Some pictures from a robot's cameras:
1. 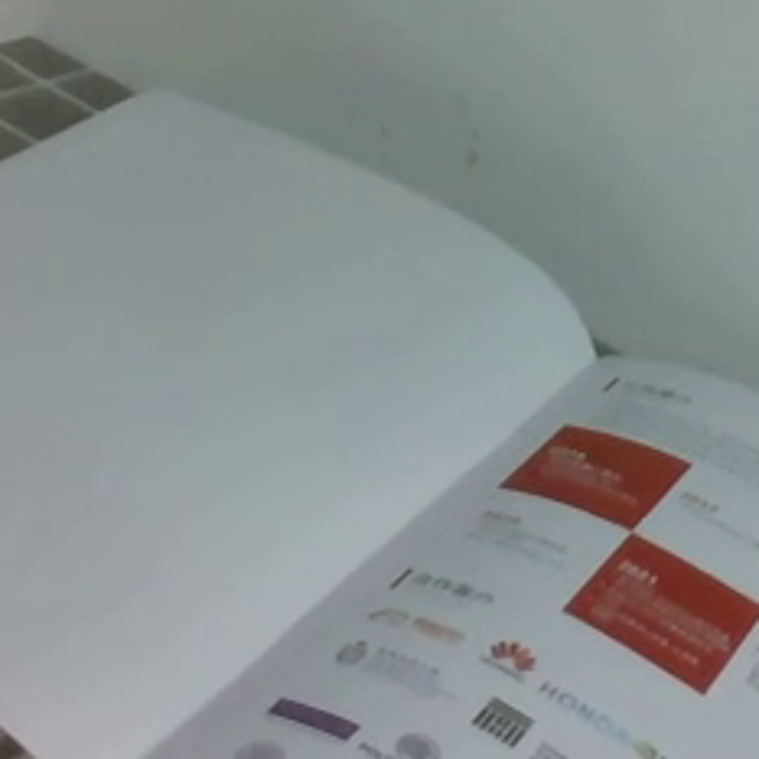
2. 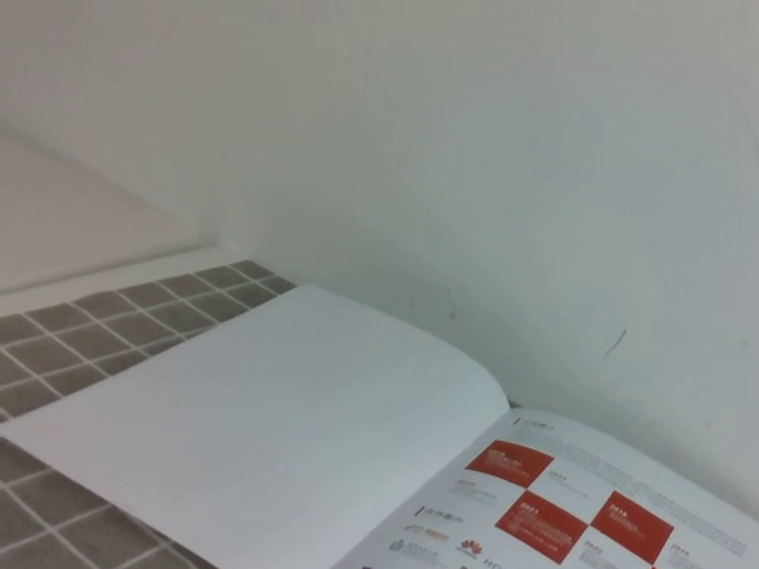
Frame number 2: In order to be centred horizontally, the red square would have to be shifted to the left.
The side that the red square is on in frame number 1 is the right.
